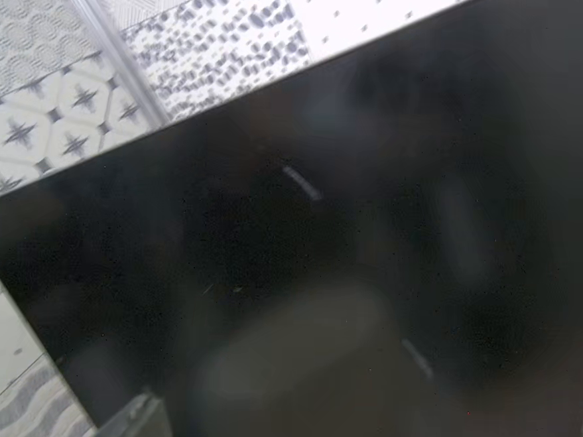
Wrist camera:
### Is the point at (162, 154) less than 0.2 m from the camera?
no

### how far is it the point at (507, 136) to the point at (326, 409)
0.248 m

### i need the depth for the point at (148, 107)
0.928 m

